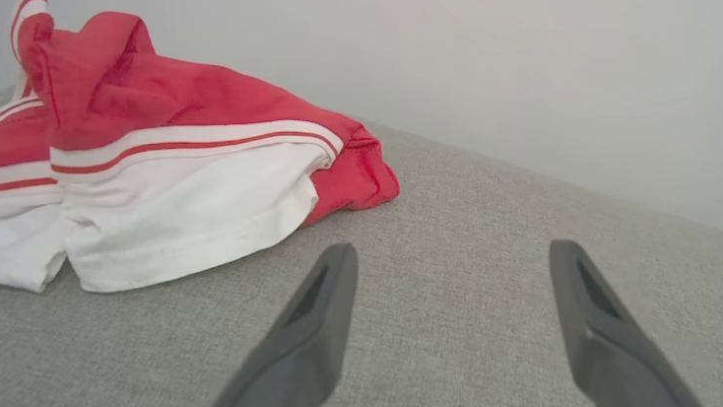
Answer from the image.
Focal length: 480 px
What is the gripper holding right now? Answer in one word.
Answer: Nothing
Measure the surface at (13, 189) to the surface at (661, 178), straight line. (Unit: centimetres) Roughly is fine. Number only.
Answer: 70
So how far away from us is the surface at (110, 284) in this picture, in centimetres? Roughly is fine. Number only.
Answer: 25
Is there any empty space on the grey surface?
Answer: Yes, much of the grey surface is empty.
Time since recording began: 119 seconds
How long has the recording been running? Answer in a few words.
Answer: 119 seconds
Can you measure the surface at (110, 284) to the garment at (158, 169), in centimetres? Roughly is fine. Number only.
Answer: 6
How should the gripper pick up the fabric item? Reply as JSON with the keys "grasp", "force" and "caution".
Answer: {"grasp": "pinch a raised fold", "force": "gentle but firm", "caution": "lift slowly so it does not snag or slip"}
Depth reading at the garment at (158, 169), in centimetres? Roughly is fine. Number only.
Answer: 27
